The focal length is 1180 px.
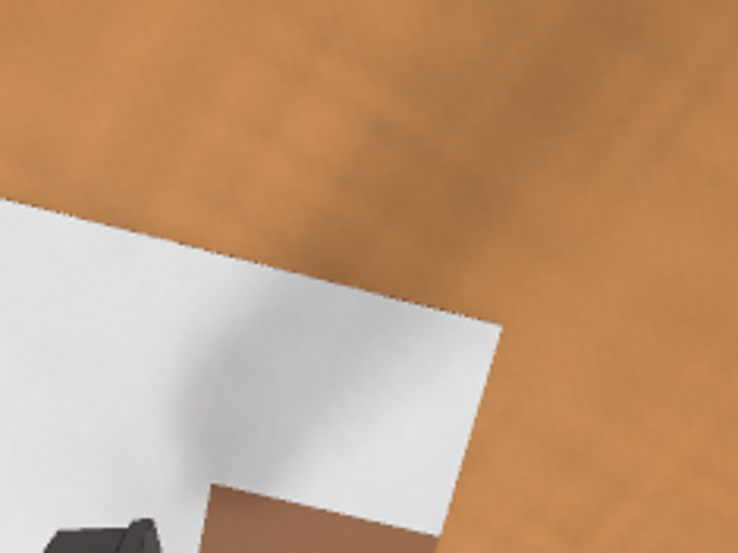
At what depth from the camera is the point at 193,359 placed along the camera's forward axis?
0.106 metres

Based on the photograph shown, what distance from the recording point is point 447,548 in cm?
11.1

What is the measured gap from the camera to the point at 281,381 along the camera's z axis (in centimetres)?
10.6

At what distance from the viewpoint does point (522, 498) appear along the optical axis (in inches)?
4.23

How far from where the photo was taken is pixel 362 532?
0.112m

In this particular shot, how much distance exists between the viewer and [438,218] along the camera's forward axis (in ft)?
0.318

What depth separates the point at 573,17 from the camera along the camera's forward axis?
8.8cm

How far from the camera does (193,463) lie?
11.1cm
